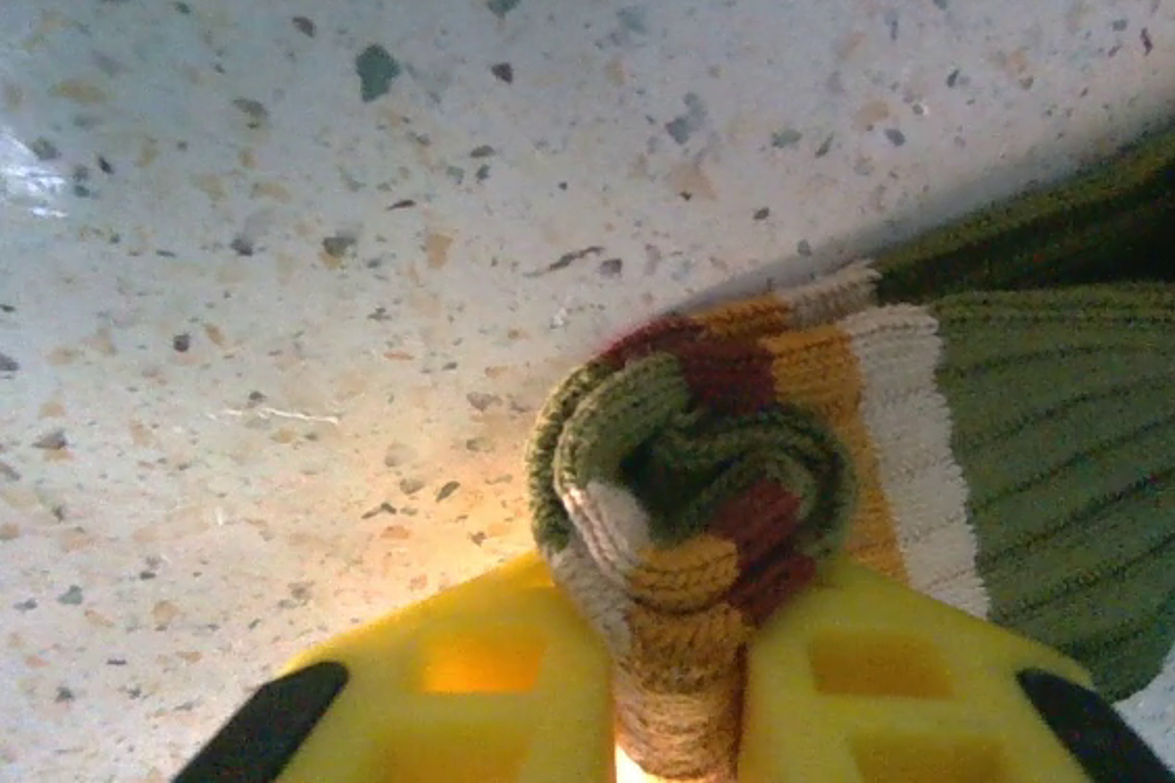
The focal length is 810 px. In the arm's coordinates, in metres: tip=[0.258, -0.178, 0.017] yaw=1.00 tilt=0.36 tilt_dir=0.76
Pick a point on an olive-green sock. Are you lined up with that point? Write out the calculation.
Olive-green sock: pixel (1042, 409)
Spot straight below the gripper: (677, 580)
Offset right in the image ≈ 0.044 m
Offset up in the image ≈ 0.014 m
Image right, in the arm's axes = (cos(yaw), sin(yaw)) = (cos(1.00), sin(1.00)) = (0.540, 0.841)
Image up, in the arm's axes = (-sin(yaw), cos(yaw)) = (-0.841, 0.540)
Move = offset right · image right + offset up · image up = 0.044 · (0.540, 0.841) + 0.014 · (-0.841, 0.540) = (0.012, 0.045) m
New position = tip + move = (0.258, -0.178) + (0.012, 0.045) = (0.270, -0.133) m
Length of the move = √(0.012² + 0.045²) = 0.047 m
Lined up (within 0.02 m)? 0.047 ≥ 0.02, so no
